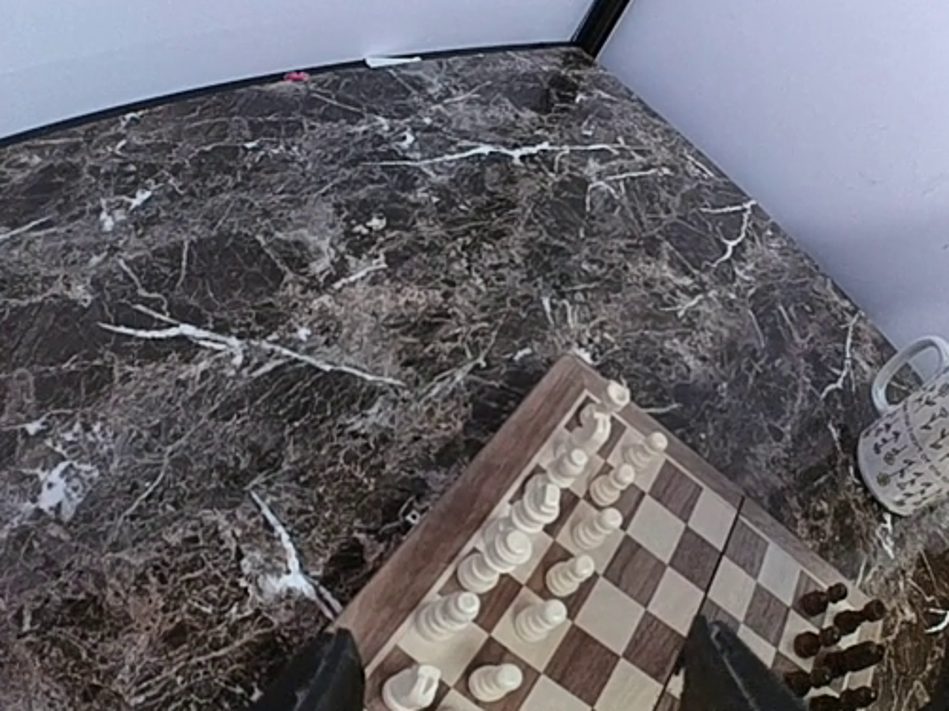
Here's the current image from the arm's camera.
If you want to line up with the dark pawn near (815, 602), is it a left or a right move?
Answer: I'd say right.
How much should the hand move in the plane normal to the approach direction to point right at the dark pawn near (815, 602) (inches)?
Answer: Go 7.1 in right and 8.0 in down.
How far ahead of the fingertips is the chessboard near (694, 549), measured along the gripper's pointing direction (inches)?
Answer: 7.5 in more.
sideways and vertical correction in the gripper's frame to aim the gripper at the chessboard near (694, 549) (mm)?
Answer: Move 99 mm right and 165 mm down.
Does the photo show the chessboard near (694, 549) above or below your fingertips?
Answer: In the photo, the chessboard near (694, 549) is above the fingertips.
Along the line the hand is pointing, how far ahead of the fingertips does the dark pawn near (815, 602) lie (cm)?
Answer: Roughly 17.3 cm ahead of the tips.
